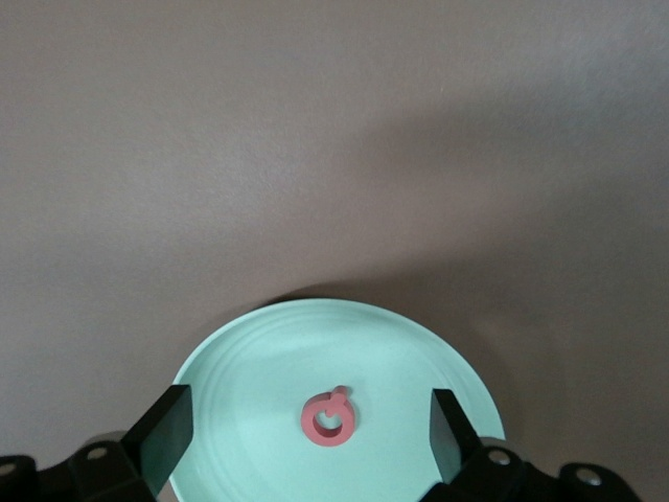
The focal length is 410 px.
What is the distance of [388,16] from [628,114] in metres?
0.129

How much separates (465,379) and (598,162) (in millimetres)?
132

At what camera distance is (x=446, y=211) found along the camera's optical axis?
0.719ft

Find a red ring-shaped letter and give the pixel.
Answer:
(328,416)

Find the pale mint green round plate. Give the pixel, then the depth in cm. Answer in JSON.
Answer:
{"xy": [240, 367], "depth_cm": 24.6}

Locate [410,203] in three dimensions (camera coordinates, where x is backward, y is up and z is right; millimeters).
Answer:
(-220, 28, 39)

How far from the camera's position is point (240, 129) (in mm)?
220

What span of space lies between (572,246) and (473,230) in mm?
53

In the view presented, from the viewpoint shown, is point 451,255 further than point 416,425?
No

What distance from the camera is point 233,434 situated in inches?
10.22

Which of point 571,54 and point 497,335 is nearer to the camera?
point 571,54

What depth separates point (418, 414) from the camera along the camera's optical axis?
243mm

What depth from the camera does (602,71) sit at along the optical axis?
197mm

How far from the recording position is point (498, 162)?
211 millimetres

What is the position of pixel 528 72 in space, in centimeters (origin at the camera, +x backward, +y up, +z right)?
(-20.0, 9.1, 9.5)

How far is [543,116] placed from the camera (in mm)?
204

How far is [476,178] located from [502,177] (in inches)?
0.53

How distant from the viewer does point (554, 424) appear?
0.240 meters
